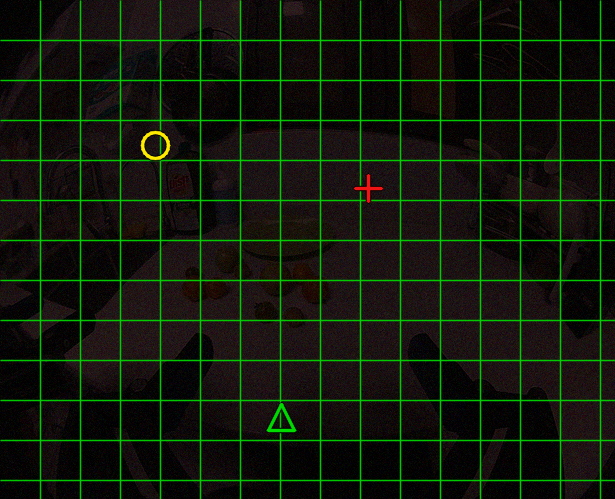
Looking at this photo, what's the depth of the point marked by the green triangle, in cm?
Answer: 20.1 cm
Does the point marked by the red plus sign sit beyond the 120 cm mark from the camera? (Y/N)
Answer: N
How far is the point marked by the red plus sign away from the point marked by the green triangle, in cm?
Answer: 59.5 cm
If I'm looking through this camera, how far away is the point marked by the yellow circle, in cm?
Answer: 55.9 cm
